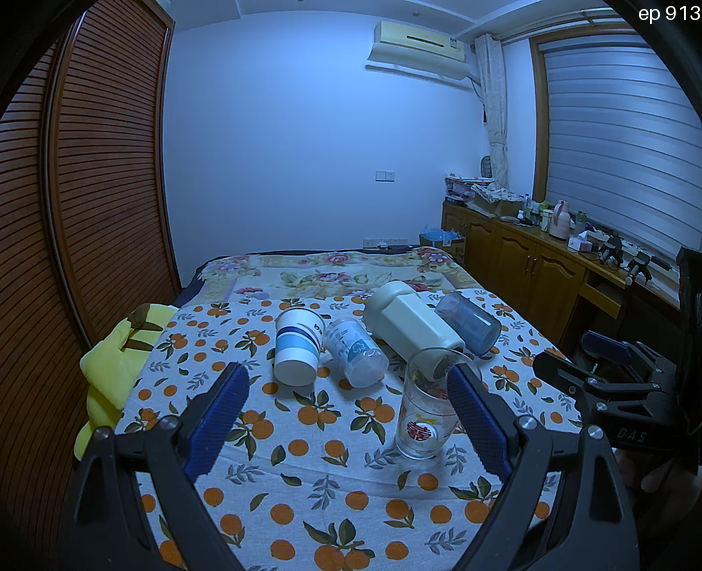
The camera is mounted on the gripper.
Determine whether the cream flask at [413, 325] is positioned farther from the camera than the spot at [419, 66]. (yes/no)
no
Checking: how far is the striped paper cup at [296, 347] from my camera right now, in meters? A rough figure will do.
0.30 metres
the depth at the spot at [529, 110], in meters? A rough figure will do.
1.44 metres
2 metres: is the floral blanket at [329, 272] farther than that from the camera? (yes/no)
no
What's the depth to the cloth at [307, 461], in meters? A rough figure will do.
0.22 metres
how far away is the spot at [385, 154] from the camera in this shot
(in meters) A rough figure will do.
2.06 metres
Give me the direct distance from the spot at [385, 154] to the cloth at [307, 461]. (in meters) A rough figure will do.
2.30 metres
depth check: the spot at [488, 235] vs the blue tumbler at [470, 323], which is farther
the spot at [488, 235]
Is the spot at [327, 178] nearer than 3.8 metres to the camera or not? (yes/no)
yes
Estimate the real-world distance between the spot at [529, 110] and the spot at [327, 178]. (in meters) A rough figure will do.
1.84 metres
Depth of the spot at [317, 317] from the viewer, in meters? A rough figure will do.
0.36 metres
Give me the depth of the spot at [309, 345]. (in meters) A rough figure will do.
0.31 metres
